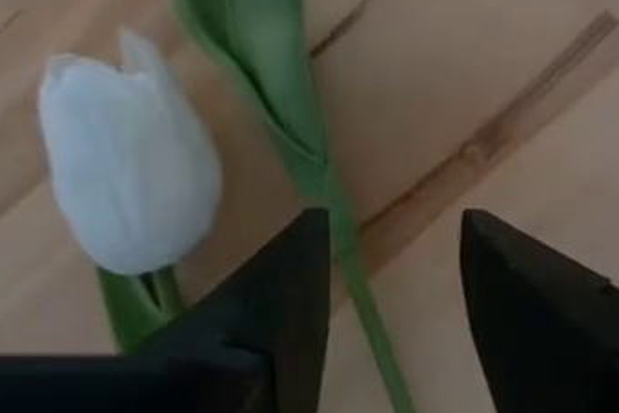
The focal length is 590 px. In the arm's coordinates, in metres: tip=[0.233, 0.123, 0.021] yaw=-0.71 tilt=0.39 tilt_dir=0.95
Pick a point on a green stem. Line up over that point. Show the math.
Green stem: at (370, 322)
Spot straight below the gripper: (395, 224)
Gap right in the picture ~ -0.006 m
Gap up in the picture ~ -0.022 m
Picture right, in the arm's axes = (cos(yaw), sin(yaw)) = (cos(-0.71), sin(-0.71)) = (0.758, -0.652)
Picture up, in the arm's axes = (-sin(yaw), cos(yaw)) = (0.652, 0.758)
Move = gap right * picture right + gap up * picture up = -0.006 * (0.758, -0.652) + (-0.022) * (0.652, 0.758) = (-0.019, -0.013) m
Goal = tip + move = (0.233, 0.123) + (-0.019, -0.013) = (0.214, 0.110) m
Length of the move = sqrt((-0.019)**2 + (-0.013)**2) = 0.023 m
Lined up already (within 0.02 m)? 0.023 >= 0.02, so no
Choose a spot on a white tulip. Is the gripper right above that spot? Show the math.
White tulip: at (130, 159)
Spot straight below the gripper: (395, 224)
Gap right in the picture ~ -0.053 m
Gap up in the picture ~ 0.015 m
Picture right, in the arm's axes = (cos(yaw), sin(yaw)) = (cos(-0.71), sin(-0.71)) = (0.758, -0.652)
Picture up, in the arm's axes = (-sin(yaw), cos(yaw)) = (0.652, 0.758)
Move = gap right * picture right + gap up * picture up = -0.053 * (0.758, -0.652) + 0.015 * (0.652, 0.758) = (-0.030, 0.046) m
Goal = tip + move = (0.233, 0.123) + (-0.030, 0.046) = (0.203, 0.169) m
Length of the move = sqrt((-0.030)**2 + 0.046**2) = 0.055 m
Lined up (within 0.02 m)? 0.055 >= 0.02, so no
